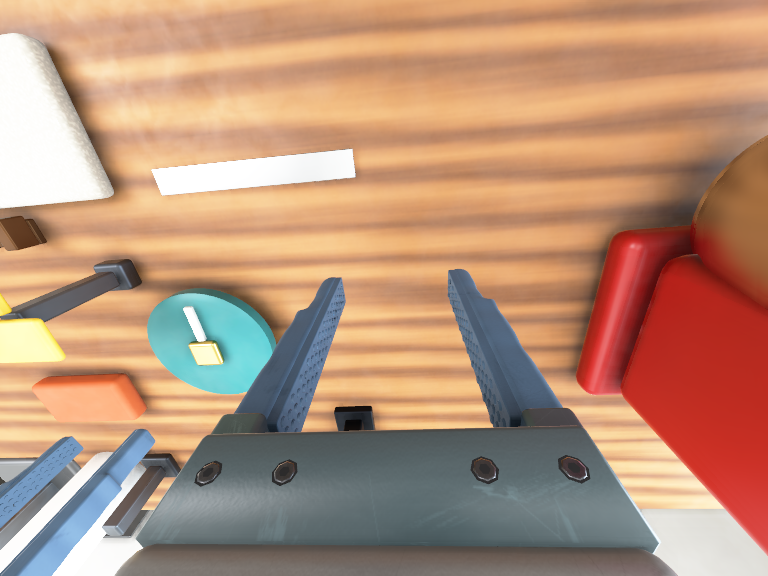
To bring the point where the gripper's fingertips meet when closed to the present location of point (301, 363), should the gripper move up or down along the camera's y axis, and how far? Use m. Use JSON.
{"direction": "down", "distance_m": 0.027}

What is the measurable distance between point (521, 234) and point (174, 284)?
434mm

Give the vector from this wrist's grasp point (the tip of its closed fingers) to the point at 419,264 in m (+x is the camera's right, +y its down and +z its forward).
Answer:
(0.036, -0.027, 0.175)

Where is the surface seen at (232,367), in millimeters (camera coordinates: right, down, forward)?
(-199, 105, 375)

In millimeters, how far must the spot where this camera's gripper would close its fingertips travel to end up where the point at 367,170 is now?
182

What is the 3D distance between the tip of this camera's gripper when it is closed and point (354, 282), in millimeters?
194

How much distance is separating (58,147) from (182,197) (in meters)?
0.108

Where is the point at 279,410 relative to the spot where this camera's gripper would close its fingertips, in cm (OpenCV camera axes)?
(-3.6, 3.6, -8.7)

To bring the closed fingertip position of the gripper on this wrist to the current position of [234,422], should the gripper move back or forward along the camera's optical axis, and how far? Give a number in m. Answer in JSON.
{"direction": "back", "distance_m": 0.094}

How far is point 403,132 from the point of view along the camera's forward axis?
283 millimetres

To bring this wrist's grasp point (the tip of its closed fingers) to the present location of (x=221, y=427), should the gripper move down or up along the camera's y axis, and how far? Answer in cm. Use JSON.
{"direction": "down", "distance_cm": 3.7}

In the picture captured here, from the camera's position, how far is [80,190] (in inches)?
11.72

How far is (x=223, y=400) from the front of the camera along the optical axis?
45.9cm

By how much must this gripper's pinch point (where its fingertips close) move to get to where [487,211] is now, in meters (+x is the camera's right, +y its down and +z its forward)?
(0.107, -0.083, 0.145)

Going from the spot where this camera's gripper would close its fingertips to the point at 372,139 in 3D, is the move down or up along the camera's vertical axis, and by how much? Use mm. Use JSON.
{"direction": "up", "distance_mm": 149}

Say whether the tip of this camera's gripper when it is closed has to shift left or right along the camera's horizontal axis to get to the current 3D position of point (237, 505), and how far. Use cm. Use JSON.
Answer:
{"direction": "left", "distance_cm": 3.2}

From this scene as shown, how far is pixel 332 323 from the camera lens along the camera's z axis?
0.139 metres

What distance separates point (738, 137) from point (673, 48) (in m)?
0.112

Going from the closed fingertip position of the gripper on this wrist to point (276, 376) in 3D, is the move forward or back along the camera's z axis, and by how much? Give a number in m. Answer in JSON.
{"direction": "back", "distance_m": 0.076}

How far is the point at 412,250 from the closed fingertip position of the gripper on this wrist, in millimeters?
175
